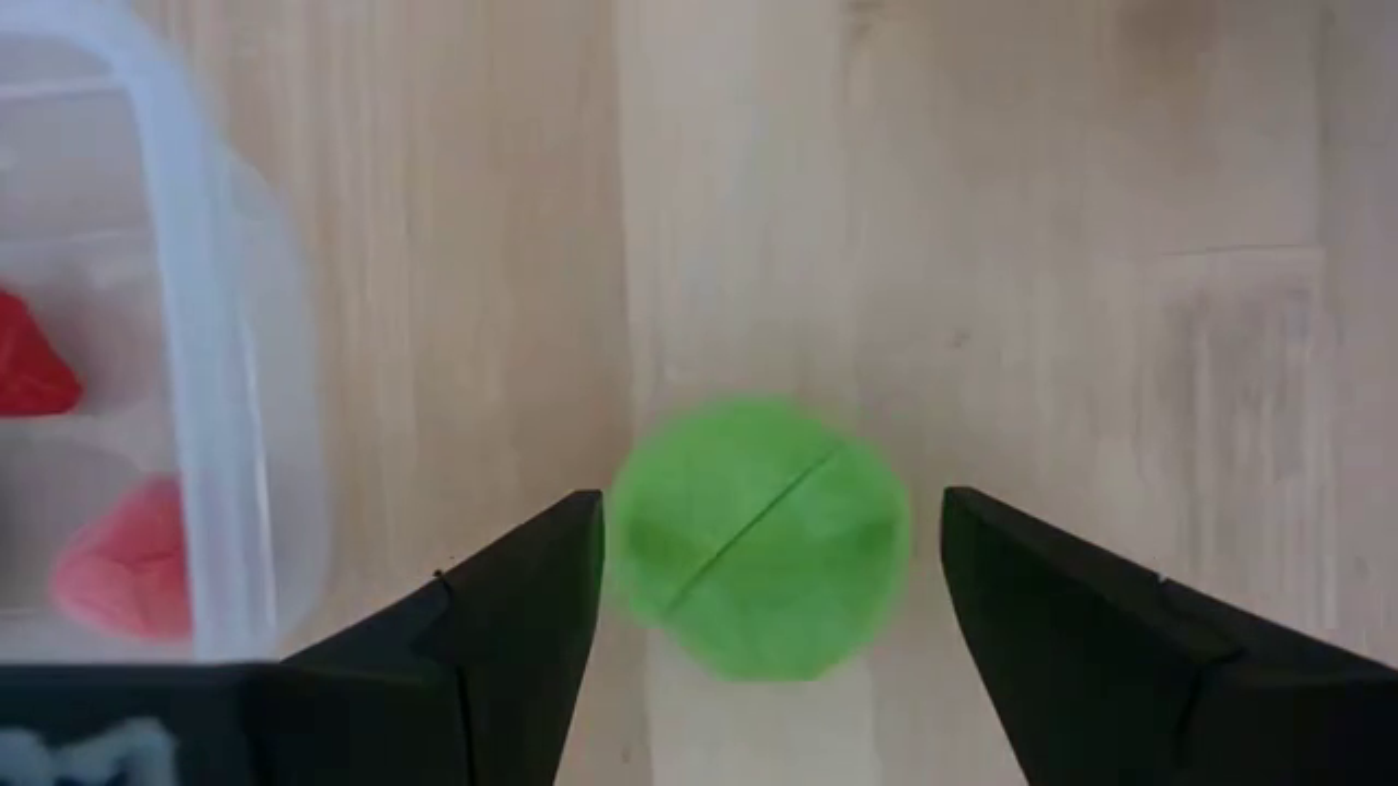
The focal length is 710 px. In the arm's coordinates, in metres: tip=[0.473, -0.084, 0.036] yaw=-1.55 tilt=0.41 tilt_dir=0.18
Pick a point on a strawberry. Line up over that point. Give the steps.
Strawberry: pixel (40, 389)
Going straight down, the gripper lands at: (769, 509)
Offset right in the picture ~ -0.148 m
Offset up in the picture ~ 0.022 m
Picture right, in the arm's axes = (cos(yaw), sin(yaw)) = (cos(-1.55), sin(-1.55)) = (0.021, -1.000)
Picture up, in the arm's axes = (-sin(yaw), cos(yaw)) = (1.000, 0.021)
Move = offset right * picture right + offset up * picture up = -0.148 * (0.021, -1.000) + 0.022 * (1.000, 0.021) = (0.019, 0.148) m
Target = tip + move = (0.473, -0.084) + (0.019, 0.148) = (0.492, 0.064) m
Distance to move = sqrt(0.019**2 + 0.148**2) = 0.149 m
Already lined up (within 0.02 m)? 0.149 >= 0.02, so no
